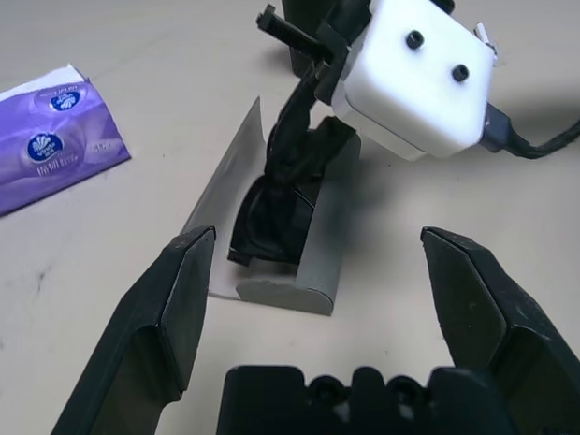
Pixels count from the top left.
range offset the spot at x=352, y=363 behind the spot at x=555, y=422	12.2 cm.
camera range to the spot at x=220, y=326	21.4 cm.
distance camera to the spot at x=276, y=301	21.5 cm.
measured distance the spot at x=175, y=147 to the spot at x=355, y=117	26.5 cm.
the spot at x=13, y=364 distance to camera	21.1 cm.
